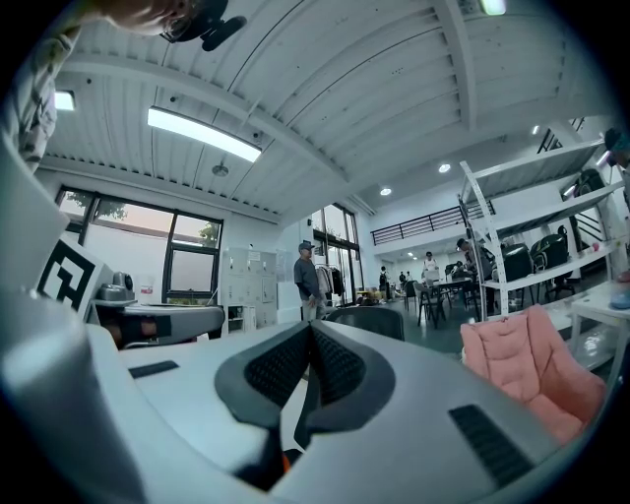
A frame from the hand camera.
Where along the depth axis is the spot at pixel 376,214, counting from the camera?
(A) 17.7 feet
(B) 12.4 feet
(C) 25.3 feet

(A) 17.7 feet

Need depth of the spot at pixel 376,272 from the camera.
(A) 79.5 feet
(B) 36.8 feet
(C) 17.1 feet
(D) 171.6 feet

(C) 17.1 feet

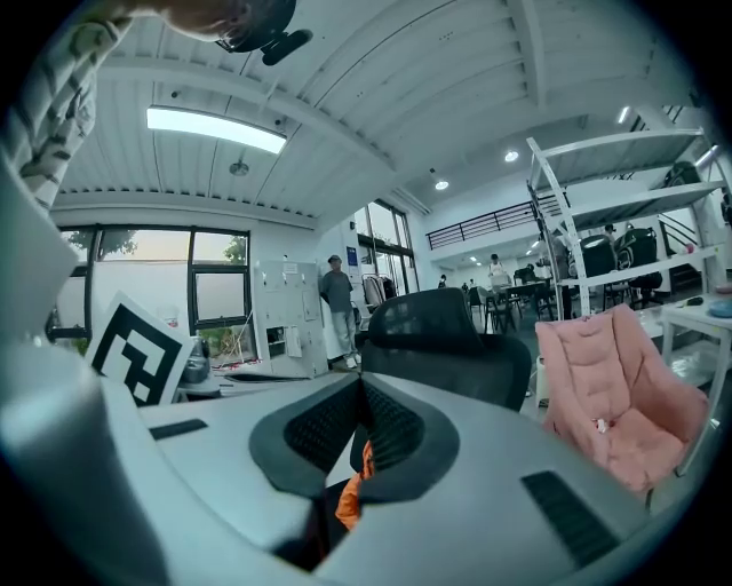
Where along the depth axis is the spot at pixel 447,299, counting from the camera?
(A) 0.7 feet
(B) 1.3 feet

(B) 1.3 feet

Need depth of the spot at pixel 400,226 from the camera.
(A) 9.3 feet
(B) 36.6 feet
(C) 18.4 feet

(C) 18.4 feet

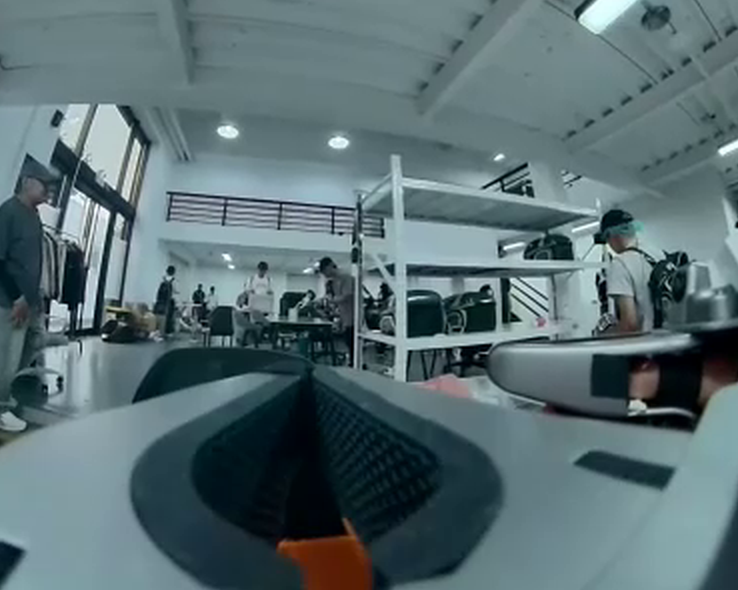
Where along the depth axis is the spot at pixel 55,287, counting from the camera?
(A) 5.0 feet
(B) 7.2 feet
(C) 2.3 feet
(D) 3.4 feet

(B) 7.2 feet

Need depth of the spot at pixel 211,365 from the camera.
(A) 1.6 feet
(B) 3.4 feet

(A) 1.6 feet

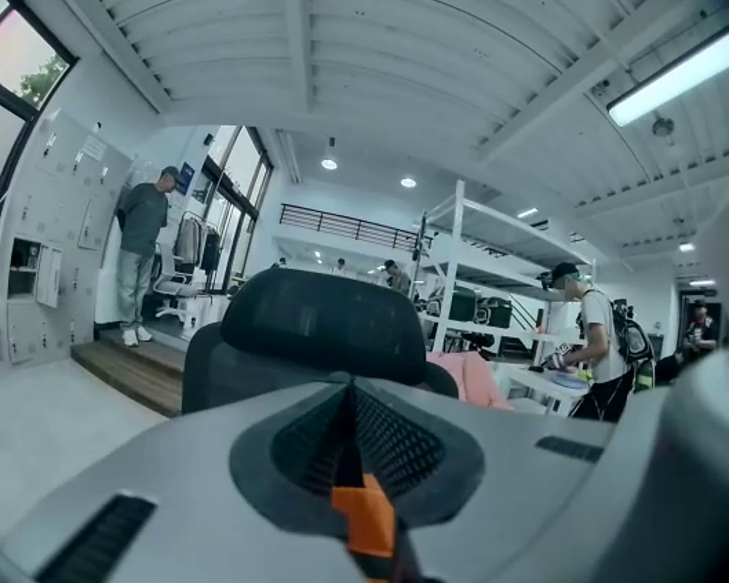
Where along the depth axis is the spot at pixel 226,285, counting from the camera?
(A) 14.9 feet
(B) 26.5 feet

(A) 14.9 feet

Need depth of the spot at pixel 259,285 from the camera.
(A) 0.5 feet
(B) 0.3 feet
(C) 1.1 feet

(C) 1.1 feet

